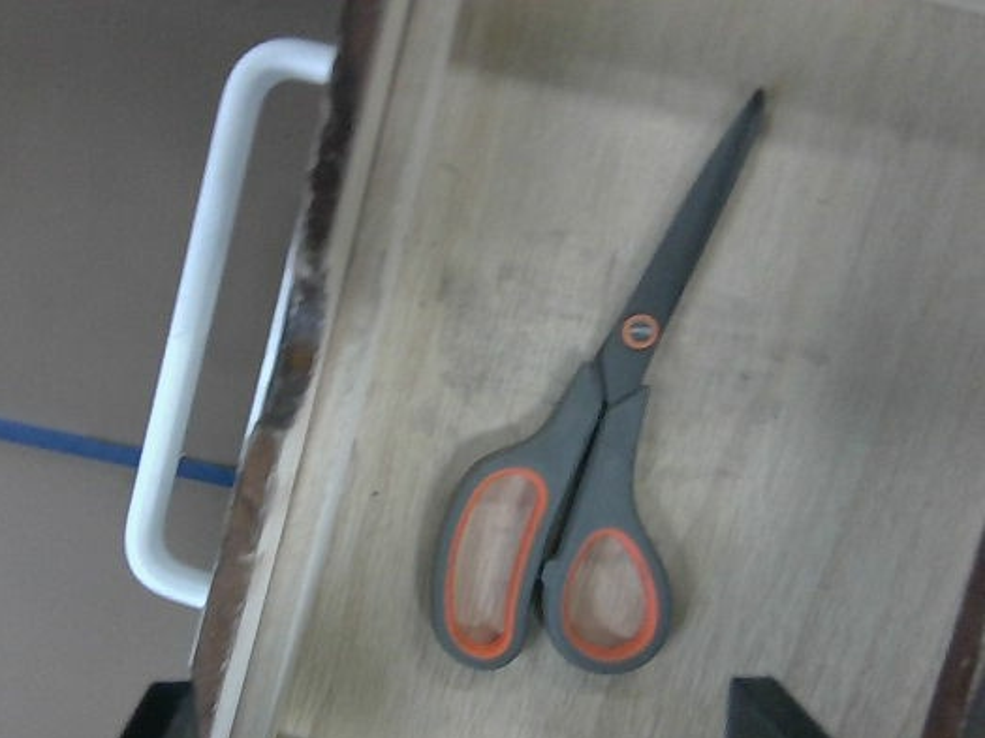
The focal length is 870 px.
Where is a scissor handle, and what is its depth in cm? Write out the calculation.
Location: (506, 504)
Opposite edges: (454, 490), (554, 523)
Apparent size = sqrt((554 - 454)^2 + (523 - 490)^2) = 105 px
Physical size ≈ 3.3 cm
Depth = focal length * physical size / apparent size = 870 * 3.3 / 105 = 27.3 cm
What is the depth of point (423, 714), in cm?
29.3
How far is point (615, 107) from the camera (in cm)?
27.2
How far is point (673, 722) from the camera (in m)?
0.29
